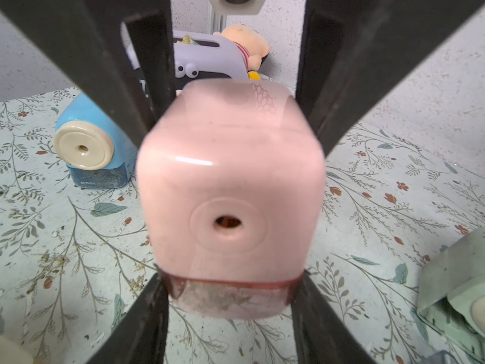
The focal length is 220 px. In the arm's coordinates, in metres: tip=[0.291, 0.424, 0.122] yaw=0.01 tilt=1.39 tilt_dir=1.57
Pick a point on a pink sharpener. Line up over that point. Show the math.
Pink sharpener: at (230, 189)
Spot straight below the gripper: (231, 287)
Error right in the image ≈ -0.005 m
Error up in the image ≈ -0.006 m (as if seen from straight overhead; perspective puts the point's pixel above the landing spot)
Image right, in the arm's axes = (cos(yaw), sin(yaw)) = (cos(0.01), sin(0.01)) = (1.000, 0.010)
Image up, in the arm's axes = (-sin(yaw), cos(yaw)) = (-0.010, 1.000)
Move = error right × image right + error up × image up = -0.005 × (1.000, 0.010) + (-0.006) × (-0.010, 1.000) = (-0.005, -0.006) m
Goal = tip + move = (0.291, 0.424) + (-0.005, -0.006) = (0.286, 0.418) m
Length of the move = √((-0.005)² + (-0.006)²) = 0.008 m
Lined up to begin with (within 0.02 m)? 0.008 < 0.02, so yes
